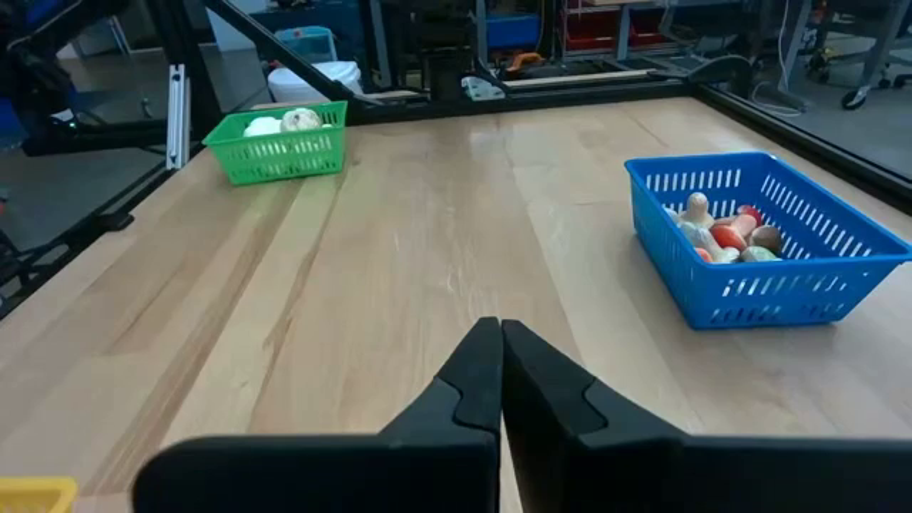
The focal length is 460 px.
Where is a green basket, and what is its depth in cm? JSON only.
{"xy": [282, 156], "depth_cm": 51.5}
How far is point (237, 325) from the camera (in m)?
0.321
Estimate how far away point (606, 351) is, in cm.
27.5
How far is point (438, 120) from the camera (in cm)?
68.3
